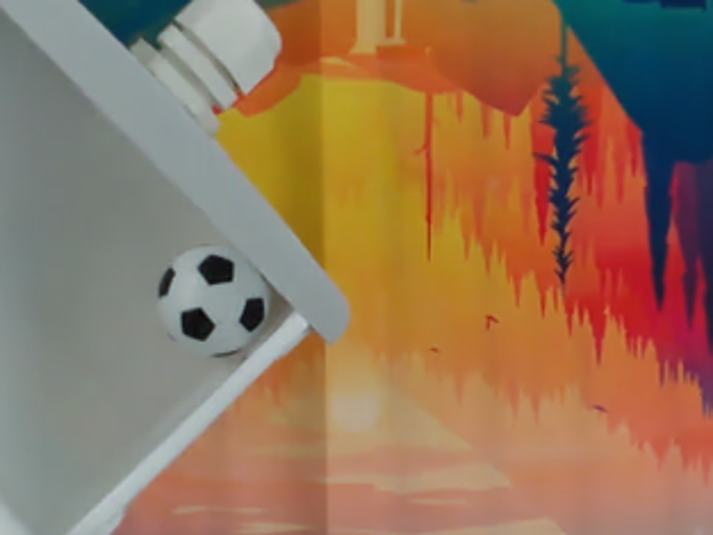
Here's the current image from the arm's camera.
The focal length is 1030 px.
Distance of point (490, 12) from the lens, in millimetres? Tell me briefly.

Relative to the camera, point (490, 12) sits at a depth of 500mm.

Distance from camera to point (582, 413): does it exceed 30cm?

yes

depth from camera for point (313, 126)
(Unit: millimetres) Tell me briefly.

The distance between the lens and point (313, 126) is 496mm.

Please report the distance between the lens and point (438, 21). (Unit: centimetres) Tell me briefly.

The range from the camera to point (438, 21) is 49.9cm.

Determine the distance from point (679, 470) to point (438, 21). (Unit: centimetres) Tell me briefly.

Straight-line distance, point (679, 470) to point (438, 21): 24.5cm.

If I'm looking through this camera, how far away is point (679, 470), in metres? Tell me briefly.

Point (679, 470) lies at roughly 0.502m from the camera.

